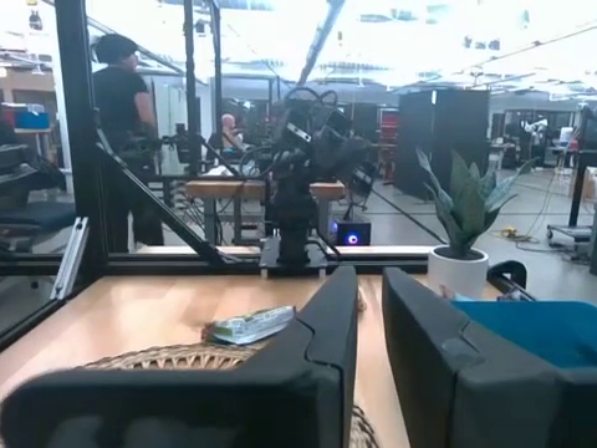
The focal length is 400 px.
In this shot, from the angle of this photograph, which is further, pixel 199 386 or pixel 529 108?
pixel 529 108

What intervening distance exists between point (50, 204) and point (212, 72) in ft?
5.725

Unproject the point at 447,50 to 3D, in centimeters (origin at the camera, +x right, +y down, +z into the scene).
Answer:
(182.5, -213.1, 474.3)

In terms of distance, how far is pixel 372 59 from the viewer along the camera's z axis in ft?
15.816

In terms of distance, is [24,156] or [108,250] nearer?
[108,250]

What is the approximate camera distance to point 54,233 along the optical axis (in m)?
2.691

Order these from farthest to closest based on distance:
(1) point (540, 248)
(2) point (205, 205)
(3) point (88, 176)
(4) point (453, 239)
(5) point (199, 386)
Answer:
1. (1) point (540, 248)
2. (2) point (205, 205)
3. (3) point (88, 176)
4. (4) point (453, 239)
5. (5) point (199, 386)

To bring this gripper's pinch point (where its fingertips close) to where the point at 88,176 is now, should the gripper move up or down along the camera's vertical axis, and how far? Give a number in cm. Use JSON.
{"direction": "up", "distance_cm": 10.1}

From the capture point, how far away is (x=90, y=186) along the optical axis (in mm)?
732

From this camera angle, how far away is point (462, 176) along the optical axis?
1.983 ft

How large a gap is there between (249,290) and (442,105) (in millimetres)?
4488

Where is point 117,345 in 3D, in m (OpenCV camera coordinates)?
(-0.226, 0.153, 0.528)

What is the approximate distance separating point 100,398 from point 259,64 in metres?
5.022

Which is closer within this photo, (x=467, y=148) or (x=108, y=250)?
(x=108, y=250)

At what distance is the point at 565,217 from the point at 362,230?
3.074 meters

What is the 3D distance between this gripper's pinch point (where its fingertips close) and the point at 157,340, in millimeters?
495

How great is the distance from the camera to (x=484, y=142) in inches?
181.85

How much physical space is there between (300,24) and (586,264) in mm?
3926

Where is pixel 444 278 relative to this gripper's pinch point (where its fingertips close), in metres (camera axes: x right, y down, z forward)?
(0.214, 0.069, 0.517)

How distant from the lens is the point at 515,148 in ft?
15.693

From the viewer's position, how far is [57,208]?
9.524 feet

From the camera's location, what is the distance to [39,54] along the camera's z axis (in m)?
3.986

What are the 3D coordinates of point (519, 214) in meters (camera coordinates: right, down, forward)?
(2.721, -0.117, 4.706)

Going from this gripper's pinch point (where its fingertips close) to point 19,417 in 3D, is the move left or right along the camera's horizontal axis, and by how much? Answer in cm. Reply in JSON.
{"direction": "left", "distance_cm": 4.5}

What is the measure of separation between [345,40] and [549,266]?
3380 mm

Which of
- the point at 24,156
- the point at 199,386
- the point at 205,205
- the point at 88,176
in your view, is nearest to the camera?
the point at 199,386

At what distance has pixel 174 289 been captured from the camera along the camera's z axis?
0.706 metres
